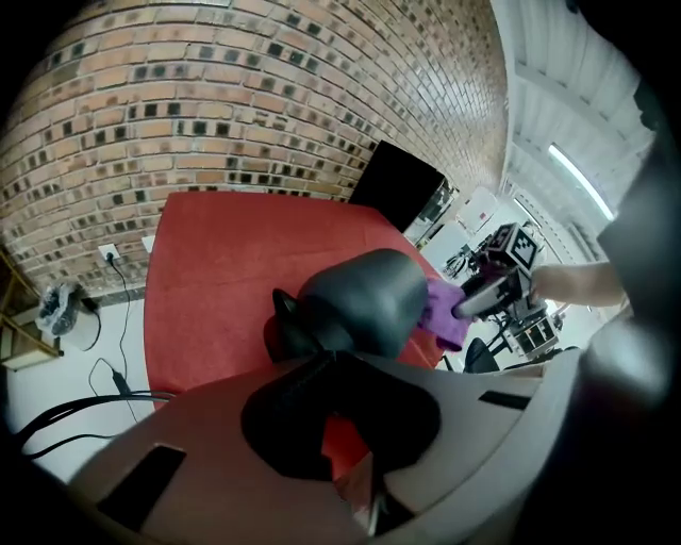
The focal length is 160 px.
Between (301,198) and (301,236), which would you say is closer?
(301,236)

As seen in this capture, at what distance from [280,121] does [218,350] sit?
0.701 meters

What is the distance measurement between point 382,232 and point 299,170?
467 millimetres

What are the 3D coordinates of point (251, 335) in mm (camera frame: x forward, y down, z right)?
(185, 91, -109)

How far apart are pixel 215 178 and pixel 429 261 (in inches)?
75.42

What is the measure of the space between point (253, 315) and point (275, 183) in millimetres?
646

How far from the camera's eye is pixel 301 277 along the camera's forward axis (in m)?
0.285

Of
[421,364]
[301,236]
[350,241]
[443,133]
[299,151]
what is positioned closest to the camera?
[421,364]

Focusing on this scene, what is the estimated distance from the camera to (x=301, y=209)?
1.467ft

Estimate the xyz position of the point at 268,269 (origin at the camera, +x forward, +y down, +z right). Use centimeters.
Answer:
(26.4, 0.7, -11.5)

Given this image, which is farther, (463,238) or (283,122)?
(463,238)

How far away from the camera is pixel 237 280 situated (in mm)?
225

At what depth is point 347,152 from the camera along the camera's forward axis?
2.303 ft

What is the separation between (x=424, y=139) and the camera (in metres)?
0.839

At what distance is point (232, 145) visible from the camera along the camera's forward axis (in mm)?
431

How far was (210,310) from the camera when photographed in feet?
0.585

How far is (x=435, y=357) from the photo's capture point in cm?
28.6

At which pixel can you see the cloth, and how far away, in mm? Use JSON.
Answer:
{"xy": [446, 314], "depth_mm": 221}

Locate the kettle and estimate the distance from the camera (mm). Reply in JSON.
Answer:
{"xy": [362, 303], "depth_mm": 134}
